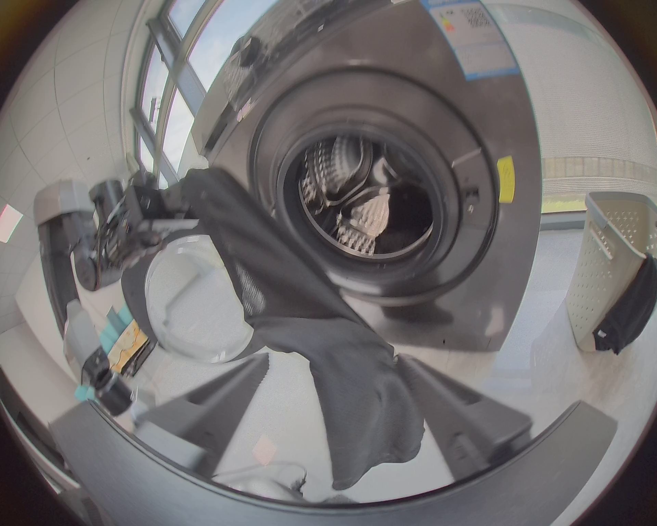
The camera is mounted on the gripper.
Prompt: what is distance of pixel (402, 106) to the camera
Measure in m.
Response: 0.154 m

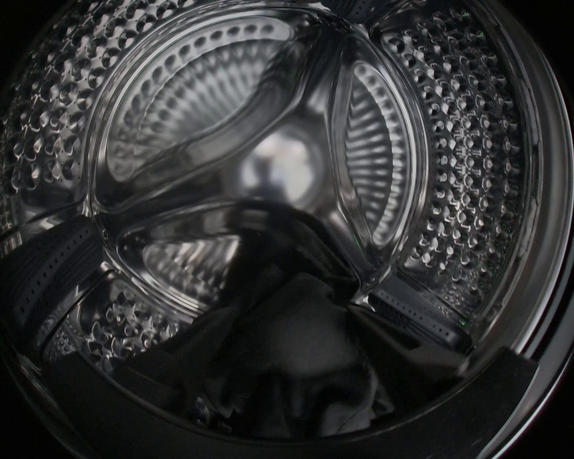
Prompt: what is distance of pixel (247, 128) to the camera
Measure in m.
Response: 0.123 m

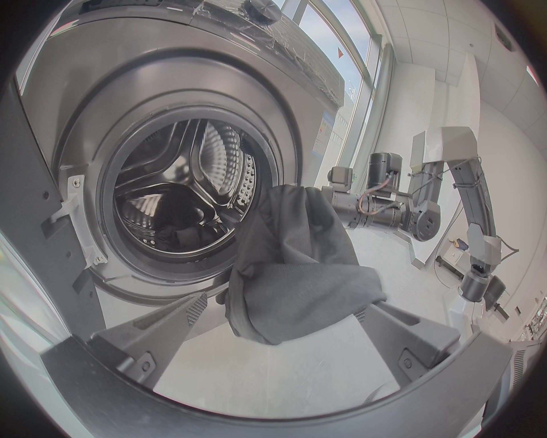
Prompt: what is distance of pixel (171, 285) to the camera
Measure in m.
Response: 0.246 m

